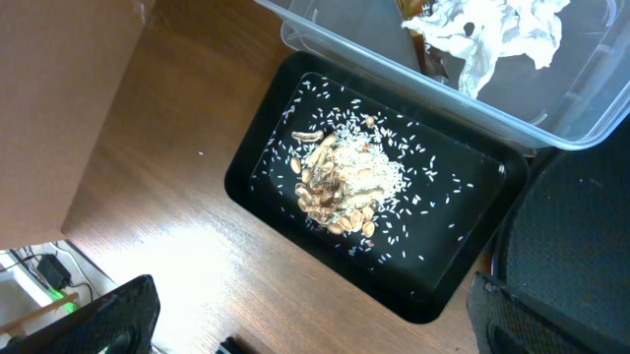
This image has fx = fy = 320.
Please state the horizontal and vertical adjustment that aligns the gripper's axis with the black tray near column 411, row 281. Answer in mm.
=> Right: 103 millimetres, down: 178 millimetres
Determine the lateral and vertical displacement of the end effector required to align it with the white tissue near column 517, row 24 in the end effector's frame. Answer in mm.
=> Right: 178 millimetres, up: 72 millimetres
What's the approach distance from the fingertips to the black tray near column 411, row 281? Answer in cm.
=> 18.8 centimetres
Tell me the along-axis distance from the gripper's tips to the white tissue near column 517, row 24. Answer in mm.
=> 241 millimetres
